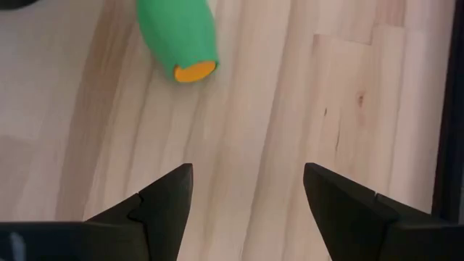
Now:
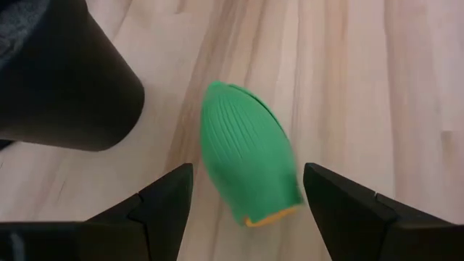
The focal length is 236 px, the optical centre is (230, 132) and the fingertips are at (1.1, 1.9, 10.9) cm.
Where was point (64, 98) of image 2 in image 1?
out of view
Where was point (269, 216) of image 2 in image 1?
[193, 65]
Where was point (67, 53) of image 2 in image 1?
out of view
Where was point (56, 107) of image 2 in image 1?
out of view
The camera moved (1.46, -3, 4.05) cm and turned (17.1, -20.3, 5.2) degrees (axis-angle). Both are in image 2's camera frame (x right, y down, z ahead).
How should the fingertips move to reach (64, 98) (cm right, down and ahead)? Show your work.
Match in image 1: out of view, so can't triangulate
Estimated depth ≈ 13.5 cm
Right of the camera = (x - centre x) × depth / focal length = (64 - 230) × 13.5 / 236 = -9.5 cm
Down from the camera = (y - centre y) × depth / focal length = (98 - 132) × 13.5 / 236 = -1.9 cm
From the fingertips = (right, down, depth) - fingertips = (-9.5, -1.9, 13.5) - (1.1, 1.9, 10.9) = (-10.6, -3.8, 2.6) cm
Would closing now pinch that exact spot? no
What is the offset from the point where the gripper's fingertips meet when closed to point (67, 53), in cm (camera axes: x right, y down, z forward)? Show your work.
Match in image 1: out of view, so can't triangulate
Estimated depth ≈ 13.0 cm
Right of the camera = (x - centre x) × depth / focal length = (67 - 230) × 13.0 / 236 = -9.0 cm
Down from the camera = (y - centre y) × depth / focal length = (53 - 132) × 13.0 / 236 = -4.4 cm
From the fingertips = (right, down, depth) - fingertips = (-9.0, -4.4, 13.0) - (1.1, 1.9, 10.9) = (-10.1, -6.3, 2.1) cm
Would closing now pinch that exact spot? no
